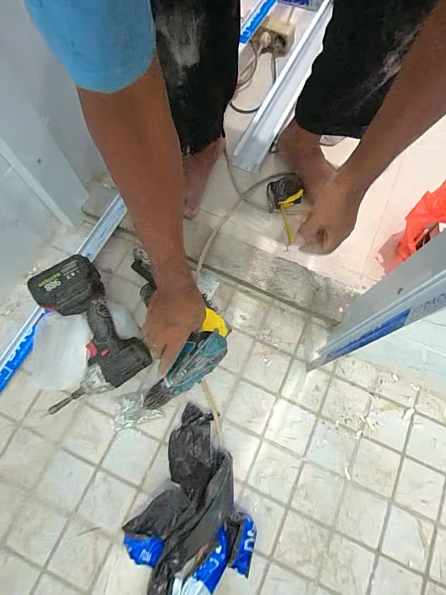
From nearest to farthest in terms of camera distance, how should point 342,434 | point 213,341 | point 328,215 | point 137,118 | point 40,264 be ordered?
point 137,118 < point 328,215 < point 213,341 < point 342,434 < point 40,264

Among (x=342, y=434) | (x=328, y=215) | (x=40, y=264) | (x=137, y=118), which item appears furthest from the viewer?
(x=40, y=264)

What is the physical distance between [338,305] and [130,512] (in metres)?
0.54

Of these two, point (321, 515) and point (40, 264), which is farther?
point (40, 264)

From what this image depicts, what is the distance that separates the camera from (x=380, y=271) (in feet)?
2.37

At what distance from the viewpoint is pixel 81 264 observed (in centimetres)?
59.2

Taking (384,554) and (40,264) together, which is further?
(40,264)

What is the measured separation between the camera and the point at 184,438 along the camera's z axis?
571 mm

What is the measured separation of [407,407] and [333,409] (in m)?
0.15

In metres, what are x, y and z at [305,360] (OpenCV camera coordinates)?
(0.168, 0.128, 0.641)

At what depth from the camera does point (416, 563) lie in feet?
1.76

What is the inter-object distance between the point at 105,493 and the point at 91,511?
3.3 cm

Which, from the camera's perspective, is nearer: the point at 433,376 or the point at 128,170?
the point at 128,170

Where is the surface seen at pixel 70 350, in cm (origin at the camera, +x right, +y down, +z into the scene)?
(-28.7, 10.0, 59.2)

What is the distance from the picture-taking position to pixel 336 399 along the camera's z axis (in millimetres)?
618

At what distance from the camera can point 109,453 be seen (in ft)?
1.88

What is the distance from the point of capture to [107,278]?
2.213 feet

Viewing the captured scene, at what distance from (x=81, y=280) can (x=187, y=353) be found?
0.790 ft

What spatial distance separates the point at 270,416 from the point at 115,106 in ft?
1.79

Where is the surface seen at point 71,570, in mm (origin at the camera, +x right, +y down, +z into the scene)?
(-251, 450, 521)

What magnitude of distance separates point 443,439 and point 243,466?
38.6 centimetres

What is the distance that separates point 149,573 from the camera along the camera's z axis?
20.45 inches

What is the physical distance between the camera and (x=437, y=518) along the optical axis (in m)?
0.56
